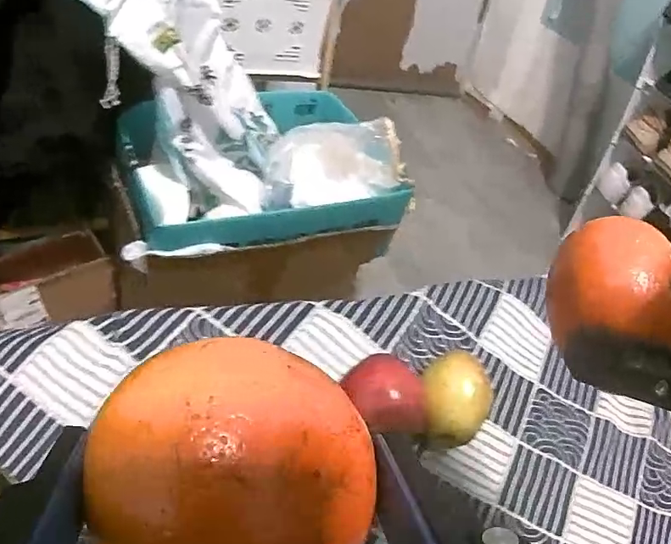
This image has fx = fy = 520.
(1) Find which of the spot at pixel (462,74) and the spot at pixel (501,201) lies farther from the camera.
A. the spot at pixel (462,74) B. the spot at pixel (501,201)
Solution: A
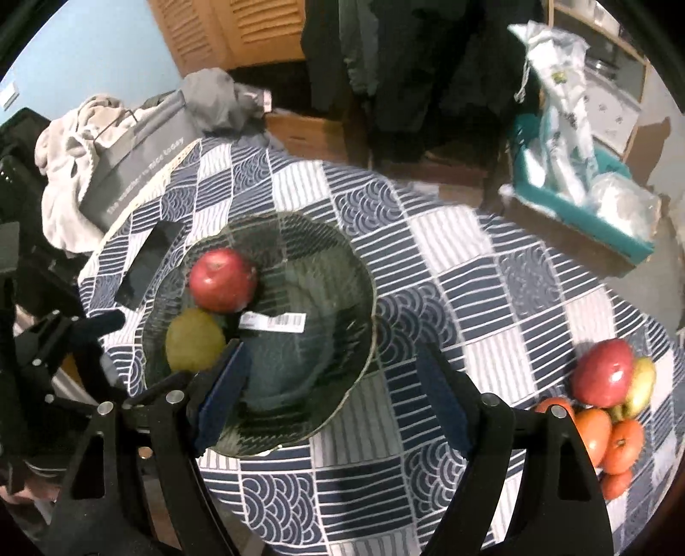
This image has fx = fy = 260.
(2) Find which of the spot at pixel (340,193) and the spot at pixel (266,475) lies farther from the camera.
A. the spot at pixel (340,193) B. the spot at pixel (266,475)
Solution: A
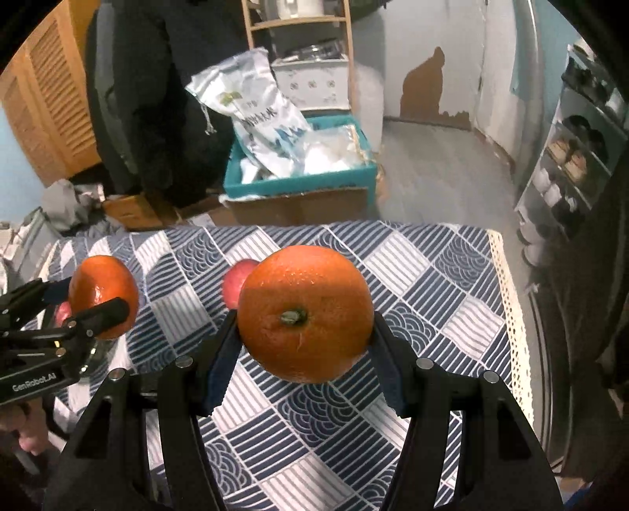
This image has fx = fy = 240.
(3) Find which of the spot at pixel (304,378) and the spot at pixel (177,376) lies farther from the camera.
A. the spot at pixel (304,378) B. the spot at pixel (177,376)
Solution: A
